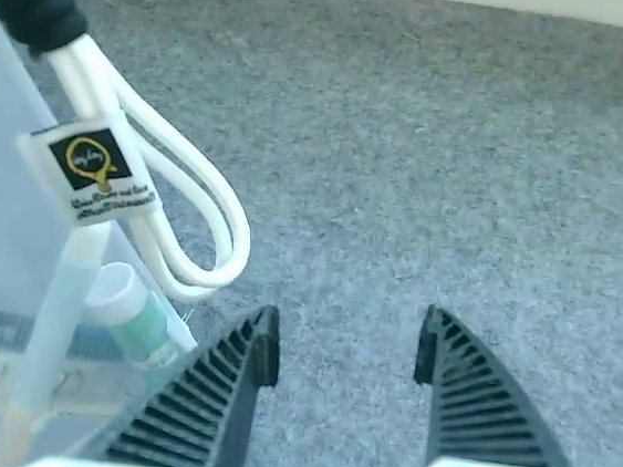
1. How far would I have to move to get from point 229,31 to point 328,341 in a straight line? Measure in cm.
25.6cm.
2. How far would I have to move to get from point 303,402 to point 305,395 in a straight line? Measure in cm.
0.3cm.
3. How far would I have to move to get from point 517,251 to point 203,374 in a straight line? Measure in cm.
22.8cm.
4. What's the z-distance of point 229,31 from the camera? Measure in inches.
15.0in.
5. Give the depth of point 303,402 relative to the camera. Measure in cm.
23.7cm.
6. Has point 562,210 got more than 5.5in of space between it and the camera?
Yes.
